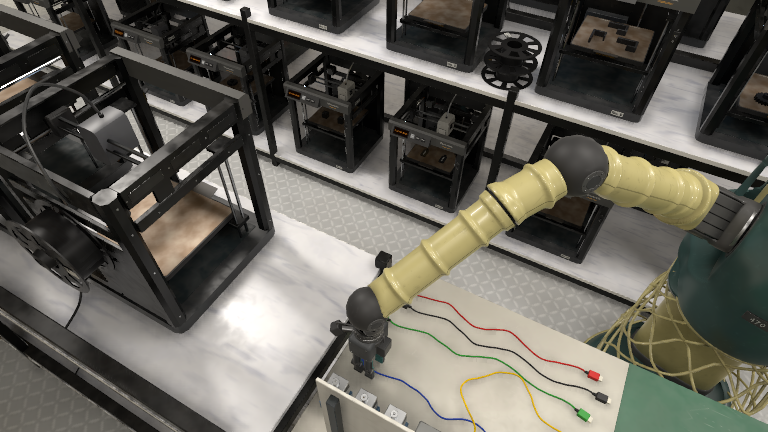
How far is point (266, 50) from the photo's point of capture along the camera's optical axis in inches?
105.30

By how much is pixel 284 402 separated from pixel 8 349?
1735 millimetres

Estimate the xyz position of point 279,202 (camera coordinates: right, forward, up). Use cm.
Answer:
(-57.0, 268.0, 7.4)

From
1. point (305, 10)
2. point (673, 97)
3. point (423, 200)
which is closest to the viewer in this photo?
point (673, 97)

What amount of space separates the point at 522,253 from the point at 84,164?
1.818 metres

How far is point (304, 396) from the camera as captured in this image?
1.088 meters

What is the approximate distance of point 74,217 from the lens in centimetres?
95.0

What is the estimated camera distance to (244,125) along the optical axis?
42.00 inches

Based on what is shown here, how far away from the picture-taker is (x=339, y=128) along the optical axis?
261.5 centimetres

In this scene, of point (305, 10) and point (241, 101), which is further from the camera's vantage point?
point (305, 10)

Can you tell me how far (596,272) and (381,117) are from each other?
1379mm

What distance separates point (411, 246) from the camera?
249.0cm

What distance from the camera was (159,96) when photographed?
3.111 m

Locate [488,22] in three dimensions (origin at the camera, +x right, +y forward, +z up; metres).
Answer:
(0.449, 2.110, 0.831)

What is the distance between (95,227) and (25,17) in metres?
0.703

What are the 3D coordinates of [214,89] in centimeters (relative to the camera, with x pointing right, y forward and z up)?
(-35.8, 103.9, 26.8)

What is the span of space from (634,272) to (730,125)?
841 mm

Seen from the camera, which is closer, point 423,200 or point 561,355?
point 561,355

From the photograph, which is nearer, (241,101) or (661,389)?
(241,101)

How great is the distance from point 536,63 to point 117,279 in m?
1.564

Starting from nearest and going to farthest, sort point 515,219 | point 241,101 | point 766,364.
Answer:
1. point 515,219
2. point 241,101
3. point 766,364

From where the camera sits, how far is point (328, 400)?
0.752 m

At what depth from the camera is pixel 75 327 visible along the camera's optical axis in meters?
1.170
